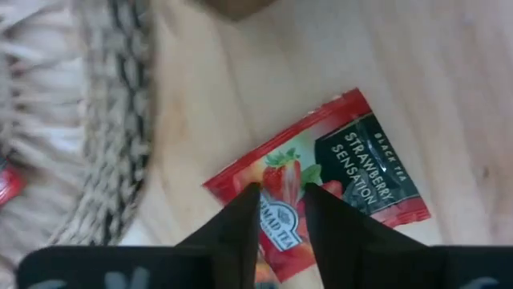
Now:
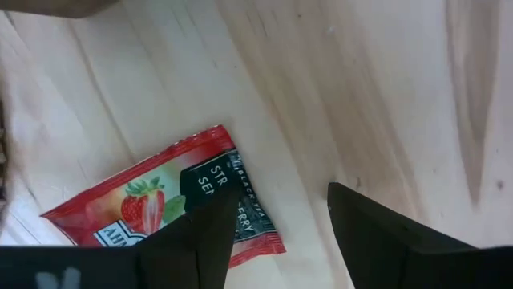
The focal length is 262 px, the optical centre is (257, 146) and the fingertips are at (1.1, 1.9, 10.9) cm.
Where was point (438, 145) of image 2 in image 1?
out of view
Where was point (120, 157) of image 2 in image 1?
[248, 143]
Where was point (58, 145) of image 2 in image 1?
[195, 135]
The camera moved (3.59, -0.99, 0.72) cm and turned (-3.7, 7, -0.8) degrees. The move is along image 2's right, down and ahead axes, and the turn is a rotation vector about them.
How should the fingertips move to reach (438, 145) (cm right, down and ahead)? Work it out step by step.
Same point in image 1: out of view, so can't triangulate
Estimated depth ≈ 10.0 cm
Right of the camera = (x − centre x) × depth ÷ focal length = (438 − 257) × 10.0 ÷ 262 = 6.9 cm
Down from the camera = (y − centre y) × depth ÷ focal length = (145 − 146) × 10.0 ÷ 262 = 0.0 cm
From the fingertips = (right, down, depth) − fingertips = (6.9, 0.0, 10.0) − (1.1, 1.9, 10.9) = (5.8, -1.9, -0.9) cm
Between the fingers? no
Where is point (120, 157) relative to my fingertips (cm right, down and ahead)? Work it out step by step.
Same point in image 1: (248, 143)
Lens distortion: small
With the camera's turn undone = (248, 143) rotated by (3.7, -7, 0.8) degrees = (216, 126)
Parallax in x = 216 − 120 = 96 px
Pixels from centre = 216 − 257 = -41 px
Depth = (focal length × move right − pixels from centre × move ahead) ÷ parallax = (262 × 3.59 − (-41) × 0.72) ÷ 96 = (940.58 − (-29.52)) ÷ 96 = 970.1 ÷ 96 = 10.1 cm
Right of the camera = (x − centre x) × depth ÷ focal length = (120 − 257) × 10.1 ÷ 262 = -5.3 cm
Down from the camera = (y − centre y) × depth ÷ focal length = (157 − 146) × 10.1 ÷ 262 = 0.4 cm
From the fingertips = (right, down, depth) − fingertips = (-5.3, 0.4, 10.1) − (1.1, 1.9, 10.9) = (-6.4, -1.5, -0.8) cm
Between the fingers? no
